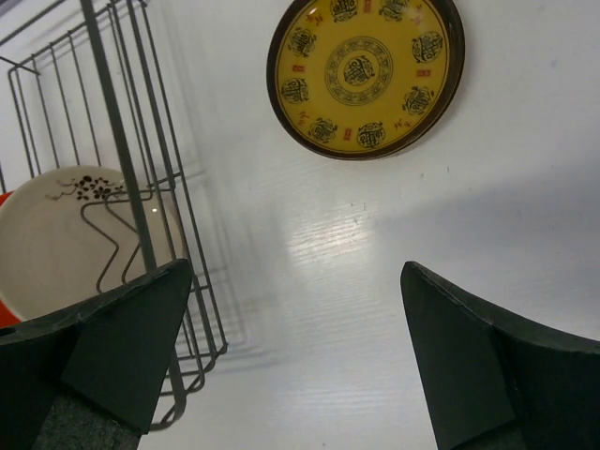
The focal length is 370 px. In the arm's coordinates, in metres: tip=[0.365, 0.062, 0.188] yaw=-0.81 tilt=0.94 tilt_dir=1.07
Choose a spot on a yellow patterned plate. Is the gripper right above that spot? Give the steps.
Yellow patterned plate: pixel (363, 72)
Where the gripper would land: (381, 246)
Error right in the image ≈ -0.011 m
Error up in the image ≈ 0.140 m
Image right, in the arm's axes = (cos(yaw), sin(yaw)) = (cos(-0.81), sin(-0.81)) = (0.689, -0.724)
Image up, in the arm's axes = (-sin(yaw), cos(yaw)) = (0.724, 0.689)
Move = error right × image right + error up × image up = -0.011 × (0.689, -0.724) + 0.140 × (0.724, 0.689) = (0.094, 0.104) m
New position = tip + move = (0.365, 0.062) + (0.094, 0.104) = (0.459, 0.166) m
Length of the move = √(0.094² + 0.104²) = 0.140 m
Lined up (within 0.02 m)? 0.140 ≥ 0.02, so no
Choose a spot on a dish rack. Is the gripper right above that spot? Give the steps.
Dish rack: pixel (100, 65)
Where the gripper would land: (381, 246)
Error right in the image ≈ -0.180 m
Error up in the image ≈ 0.134 m
Image right, in the arm's axes = (cos(yaw), sin(yaw)) = (cos(-0.81), sin(-0.81)) = (0.689, -0.724)
Image up, in the arm's axes = (-sin(yaw), cos(yaw)) = (0.724, 0.689)
Move = error right × image right + error up × image up = -0.180 × (0.689, -0.724) + 0.134 × (0.724, 0.689) = (-0.027, 0.223) m
New position = tip + move = (0.365, 0.062) + (-0.027, 0.223) = (0.338, 0.285) m
Length of the move = √((-0.027)² + 0.223²) = 0.225 m
Lined up (within 0.02 m)? 0.225 ≥ 0.02, so no
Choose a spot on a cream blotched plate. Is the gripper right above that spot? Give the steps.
Cream blotched plate: pixel (54, 257)
Where the gripper would land: (381, 246)
Error right in the image ≈ -0.230 m
Error up in the image ≈ -0.008 m
Image right, in the arm's axes = (cos(yaw), sin(yaw)) = (cos(-0.81), sin(-0.81)) = (0.689, -0.724)
Image up, in the arm's axes = (-sin(yaw), cos(yaw)) = (0.724, 0.689)
Move = error right × image right + error up × image up = -0.230 × (0.689, -0.724) + (-0.008) × (0.724, 0.689) = (-0.164, 0.161) m
New position = tip + move = (0.365, 0.062) + (-0.164, 0.161) = (0.201, 0.223) m
Length of the move = √((-0.164)² + 0.161²) = 0.230 m
Lined up (within 0.02 m)? 0.230 ≥ 0.02, so no
